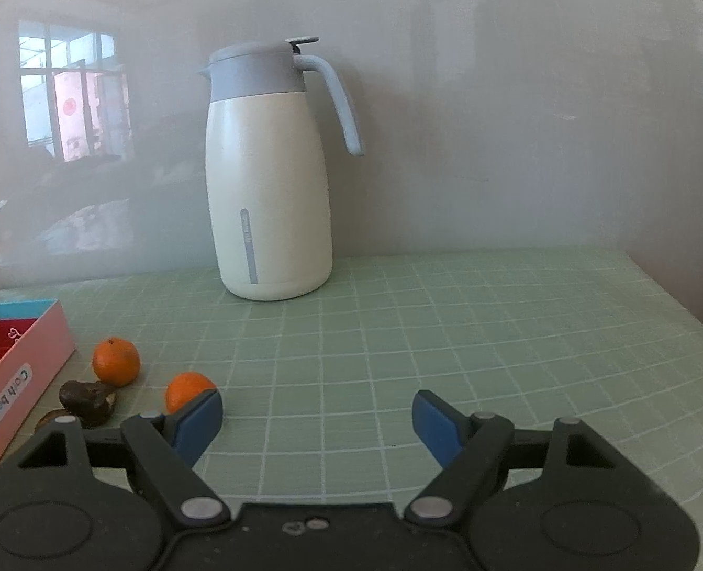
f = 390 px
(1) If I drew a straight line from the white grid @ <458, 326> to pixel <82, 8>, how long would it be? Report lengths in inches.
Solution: approx. 25.0 inches
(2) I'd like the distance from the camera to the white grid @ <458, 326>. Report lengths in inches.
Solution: approx. 13.8 inches
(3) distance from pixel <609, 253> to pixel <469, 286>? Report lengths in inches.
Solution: approx. 11.5 inches
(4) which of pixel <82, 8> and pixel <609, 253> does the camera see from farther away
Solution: pixel <609, 253>
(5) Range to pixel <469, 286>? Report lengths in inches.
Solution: approx. 16.6 inches
